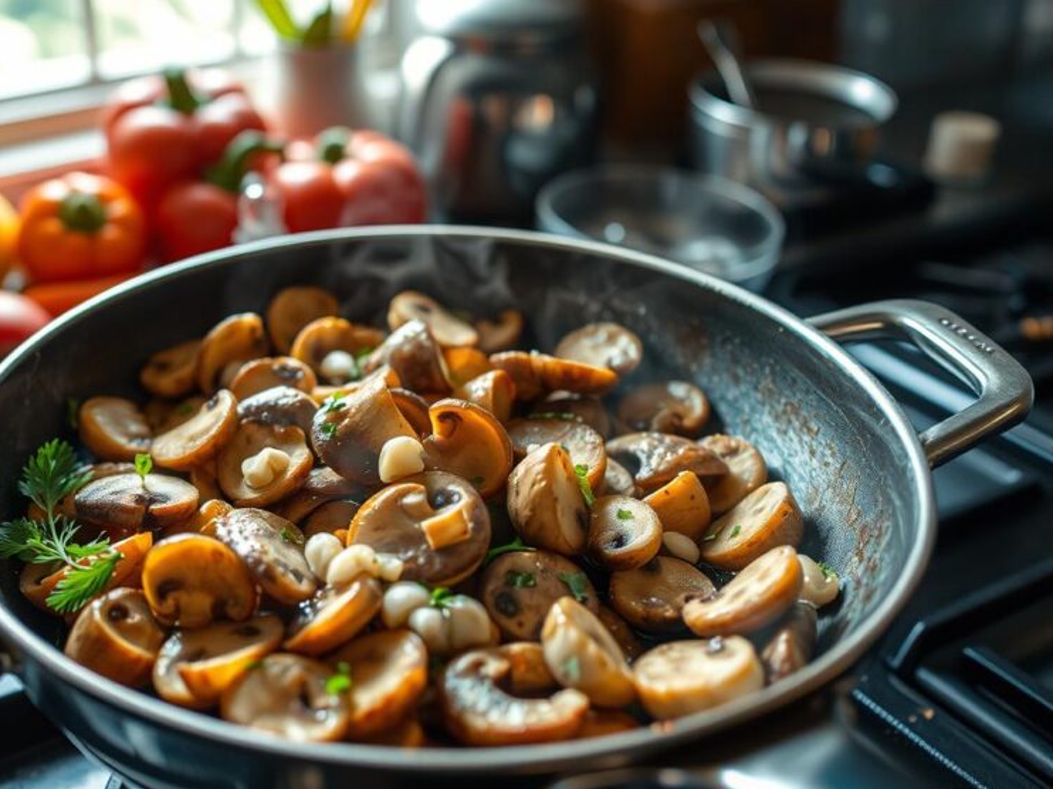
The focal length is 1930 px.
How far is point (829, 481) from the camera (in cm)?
78.7
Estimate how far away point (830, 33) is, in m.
1.309
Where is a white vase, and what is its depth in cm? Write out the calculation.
Location: (317, 91)
Edges: (260, 84), (371, 97)
Span in the image = √((371 - 260)² + (97 - 84)²) = 112 px
Real span ≈ 6.9 cm
Distance from the camera = focal length · real span / span in the image = 1930 · 6.9 / 112 = 118.9 cm
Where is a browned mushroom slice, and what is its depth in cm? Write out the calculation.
Location: (508, 698)
Edges: (443, 687), (585, 711)
Span in the image = √((585 - 443)² + (711 - 687)²) = 144 px
Real span ≈ 5.0 cm
Distance from the camera = focal length · real span / span in the image = 1930 · 5.0 / 144 = 67.0 cm
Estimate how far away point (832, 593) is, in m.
0.744
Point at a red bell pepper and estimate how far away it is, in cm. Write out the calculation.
Location: (348, 182)
Edges: (276, 183), (422, 182)
Span in the image = √((422 - 276)² + (183 - 182)²) = 146 px
Real span ≈ 8.3 cm
Distance from the camera = focal length · real span / span in the image = 1930 · 8.3 / 146 = 109.7 cm
